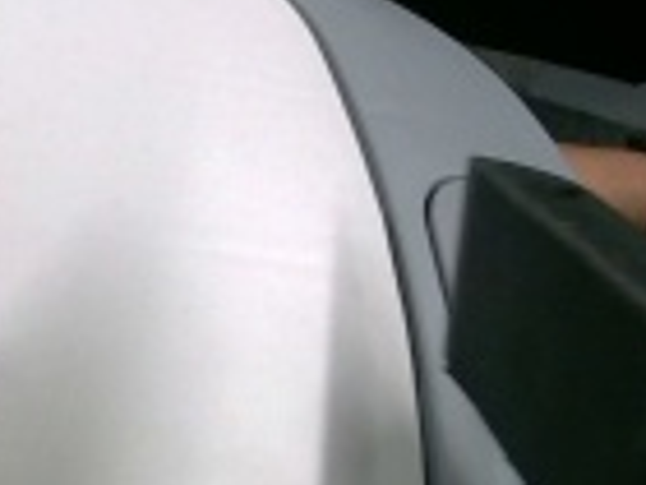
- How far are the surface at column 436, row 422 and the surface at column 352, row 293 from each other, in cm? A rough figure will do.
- Approx. 3 cm
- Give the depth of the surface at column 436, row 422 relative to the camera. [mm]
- Approx. 111 mm
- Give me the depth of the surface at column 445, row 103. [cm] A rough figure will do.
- Approx. 16 cm
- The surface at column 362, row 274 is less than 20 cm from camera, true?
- Yes
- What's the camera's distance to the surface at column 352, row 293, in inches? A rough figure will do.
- Approx. 5 in
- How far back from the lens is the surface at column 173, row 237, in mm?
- Approx. 136 mm
